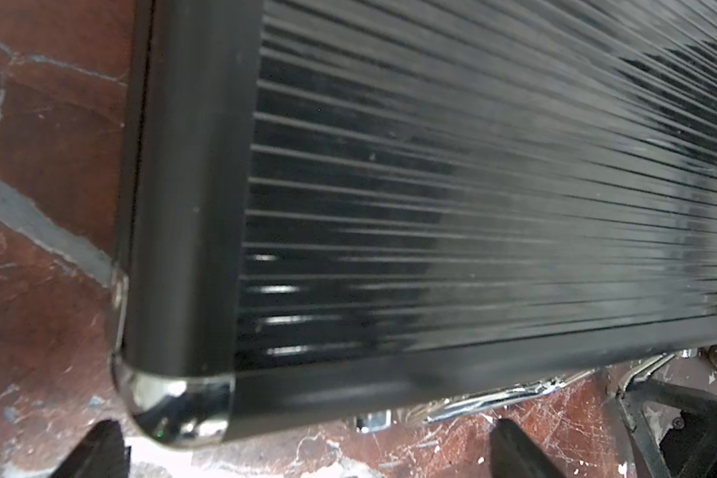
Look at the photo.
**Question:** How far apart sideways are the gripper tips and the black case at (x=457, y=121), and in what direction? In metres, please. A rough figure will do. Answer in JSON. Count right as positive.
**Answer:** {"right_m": 0.03}

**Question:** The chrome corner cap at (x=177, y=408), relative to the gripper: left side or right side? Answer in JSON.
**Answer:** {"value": "left"}

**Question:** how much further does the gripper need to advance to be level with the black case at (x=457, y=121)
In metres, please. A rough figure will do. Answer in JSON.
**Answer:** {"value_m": 0.04}

